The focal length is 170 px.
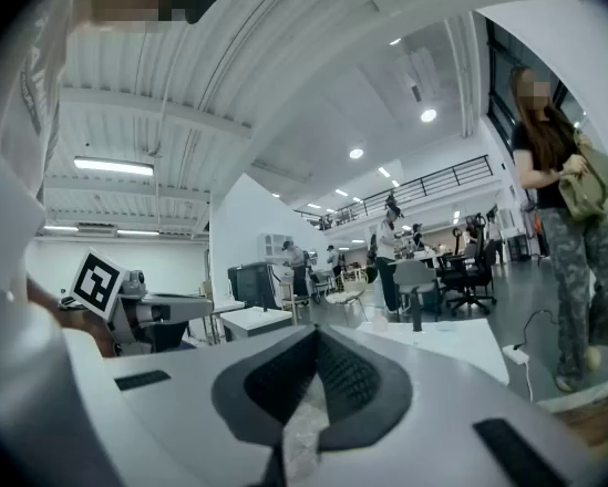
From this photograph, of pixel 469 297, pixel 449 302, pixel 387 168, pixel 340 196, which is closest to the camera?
pixel 469 297

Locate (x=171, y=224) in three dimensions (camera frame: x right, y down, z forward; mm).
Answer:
(-3601, -511, 3934)

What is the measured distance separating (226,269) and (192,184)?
1.718 meters

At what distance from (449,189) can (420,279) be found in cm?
509.9

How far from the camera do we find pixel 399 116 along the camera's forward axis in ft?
14.414

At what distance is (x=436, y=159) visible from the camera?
471.6 centimetres

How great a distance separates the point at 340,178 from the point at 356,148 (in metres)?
2.085

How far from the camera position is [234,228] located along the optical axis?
3.522 metres

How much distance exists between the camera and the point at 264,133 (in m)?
1.683

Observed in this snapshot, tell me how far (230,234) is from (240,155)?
1.873 metres

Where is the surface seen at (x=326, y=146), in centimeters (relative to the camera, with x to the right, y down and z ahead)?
(80.7, -377.3, 591.3)

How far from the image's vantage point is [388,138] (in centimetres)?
562.8

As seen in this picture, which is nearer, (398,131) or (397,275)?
(397,275)

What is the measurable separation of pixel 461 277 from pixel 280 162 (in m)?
6.958

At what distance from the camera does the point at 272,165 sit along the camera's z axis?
6.719 m

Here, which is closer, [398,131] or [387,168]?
[398,131]

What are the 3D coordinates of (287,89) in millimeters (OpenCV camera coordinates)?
(-187, -1442, 1237)

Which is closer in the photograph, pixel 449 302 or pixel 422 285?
pixel 422 285

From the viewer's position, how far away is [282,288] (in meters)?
3.077

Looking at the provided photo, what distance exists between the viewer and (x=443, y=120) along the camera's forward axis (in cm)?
393.8

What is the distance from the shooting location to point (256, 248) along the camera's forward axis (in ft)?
12.548

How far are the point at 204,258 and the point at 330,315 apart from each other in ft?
13.872

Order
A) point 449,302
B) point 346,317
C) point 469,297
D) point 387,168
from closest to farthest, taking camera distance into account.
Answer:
point 469,297 < point 449,302 < point 346,317 < point 387,168
